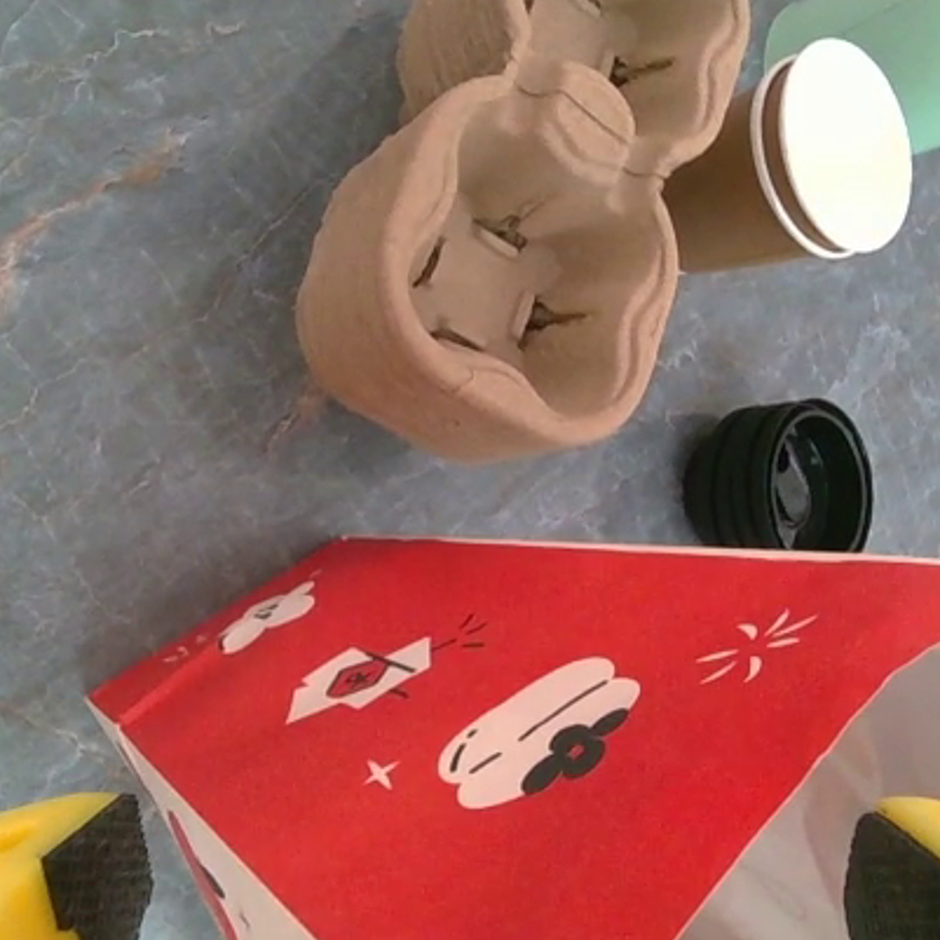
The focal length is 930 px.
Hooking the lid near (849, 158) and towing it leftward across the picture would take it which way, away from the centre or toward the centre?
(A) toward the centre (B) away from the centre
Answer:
(A) toward the centre
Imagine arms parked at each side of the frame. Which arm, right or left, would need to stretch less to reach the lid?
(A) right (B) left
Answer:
(A) right
